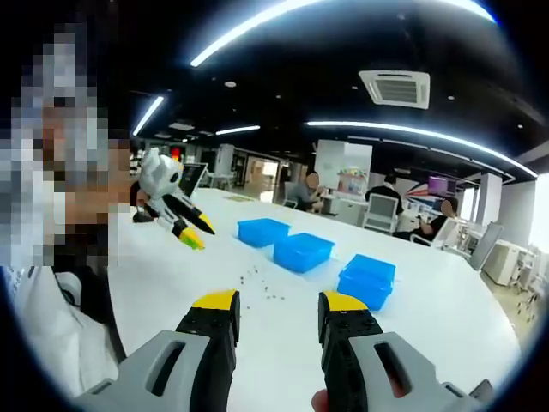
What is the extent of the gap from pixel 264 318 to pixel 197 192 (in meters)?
1.367

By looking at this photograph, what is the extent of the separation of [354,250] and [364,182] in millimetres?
3589

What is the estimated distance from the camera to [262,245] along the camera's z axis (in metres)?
0.545

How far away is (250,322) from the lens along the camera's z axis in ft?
0.762

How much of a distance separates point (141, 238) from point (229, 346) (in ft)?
1.683

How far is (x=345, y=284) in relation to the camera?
311 mm

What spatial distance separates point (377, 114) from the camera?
255.9cm

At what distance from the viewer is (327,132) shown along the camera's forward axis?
4067mm

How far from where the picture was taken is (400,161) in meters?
3.842

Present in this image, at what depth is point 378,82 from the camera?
60.64 inches

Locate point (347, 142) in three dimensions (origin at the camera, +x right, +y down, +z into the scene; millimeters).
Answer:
(1669, -1576, 3828)

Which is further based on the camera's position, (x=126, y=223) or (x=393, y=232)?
(x=393, y=232)

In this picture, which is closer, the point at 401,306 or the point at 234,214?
the point at 401,306

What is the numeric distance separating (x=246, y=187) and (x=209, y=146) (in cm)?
162.6

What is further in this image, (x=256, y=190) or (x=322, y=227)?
(x=256, y=190)

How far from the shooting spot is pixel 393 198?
73.49 inches

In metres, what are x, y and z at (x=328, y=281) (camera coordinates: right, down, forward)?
(0.120, 0.163, 0.384)
